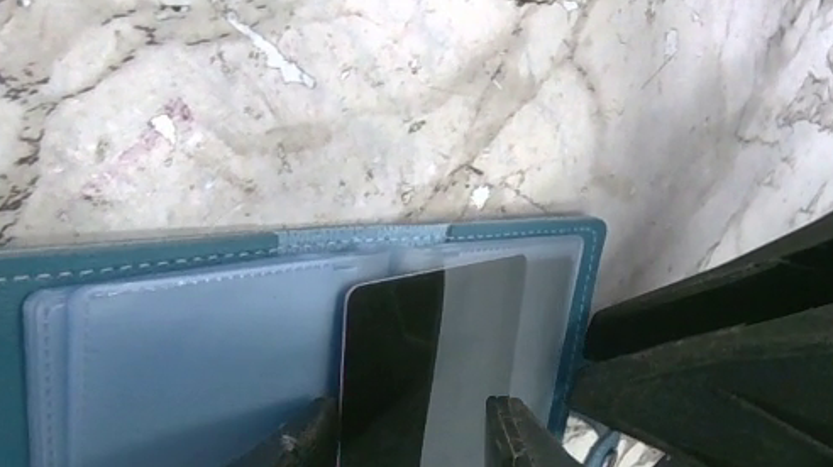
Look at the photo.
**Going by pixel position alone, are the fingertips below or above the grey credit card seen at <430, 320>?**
below

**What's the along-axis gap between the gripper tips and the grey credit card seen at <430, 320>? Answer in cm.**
2.3

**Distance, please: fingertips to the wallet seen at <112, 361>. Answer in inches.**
2.3

